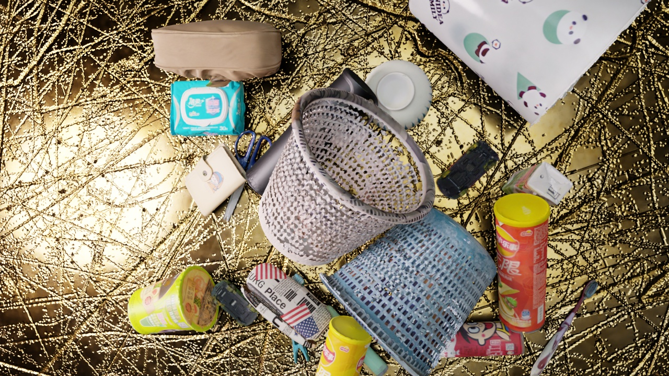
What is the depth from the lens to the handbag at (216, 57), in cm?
77.9
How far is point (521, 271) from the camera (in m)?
0.663
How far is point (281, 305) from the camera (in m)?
0.767
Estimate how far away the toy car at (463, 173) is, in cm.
77.5
